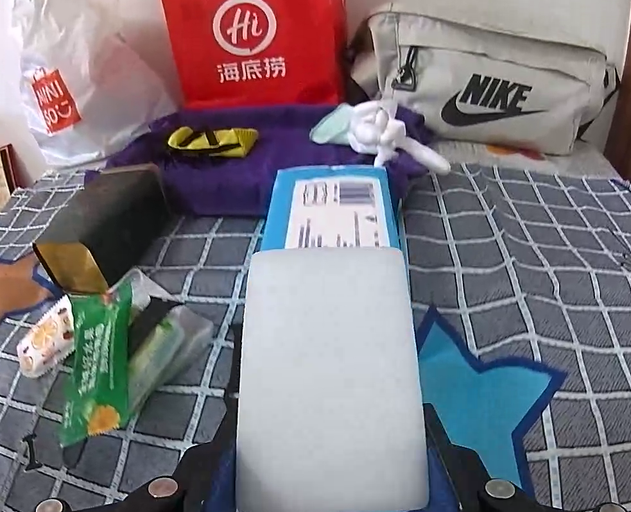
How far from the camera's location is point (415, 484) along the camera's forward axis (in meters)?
0.08

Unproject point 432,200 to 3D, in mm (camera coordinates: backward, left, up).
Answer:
(-378, -115, 57)

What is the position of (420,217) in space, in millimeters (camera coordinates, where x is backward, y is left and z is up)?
(-354, -96, 37)

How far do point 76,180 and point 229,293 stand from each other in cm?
37.6

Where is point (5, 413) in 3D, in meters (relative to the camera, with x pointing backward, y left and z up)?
(-0.219, 0.244, -0.110)

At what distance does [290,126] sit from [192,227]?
0.22m

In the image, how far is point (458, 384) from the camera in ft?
0.72

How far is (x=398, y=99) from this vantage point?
1.570 ft

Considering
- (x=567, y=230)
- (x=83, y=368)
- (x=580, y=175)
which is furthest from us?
(x=580, y=175)

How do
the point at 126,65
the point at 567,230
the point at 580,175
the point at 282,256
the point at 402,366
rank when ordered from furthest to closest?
the point at 126,65, the point at 580,175, the point at 567,230, the point at 282,256, the point at 402,366

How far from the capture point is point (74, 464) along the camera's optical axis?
192 mm

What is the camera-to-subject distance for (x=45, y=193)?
0.48 meters

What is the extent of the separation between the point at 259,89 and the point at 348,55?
0.14 meters

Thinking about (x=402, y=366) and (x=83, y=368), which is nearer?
(x=402, y=366)

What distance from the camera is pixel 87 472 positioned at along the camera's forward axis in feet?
0.62

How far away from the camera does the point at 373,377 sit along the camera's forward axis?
101 millimetres

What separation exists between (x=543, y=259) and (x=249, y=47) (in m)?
0.43

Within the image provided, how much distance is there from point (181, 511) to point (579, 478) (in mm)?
213

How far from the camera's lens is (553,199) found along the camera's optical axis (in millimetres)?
381

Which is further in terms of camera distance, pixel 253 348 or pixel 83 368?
pixel 83 368

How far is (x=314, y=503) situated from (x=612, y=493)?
19.5 centimetres

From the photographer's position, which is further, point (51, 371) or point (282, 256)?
point (51, 371)

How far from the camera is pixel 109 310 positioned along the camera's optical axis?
0.25 m
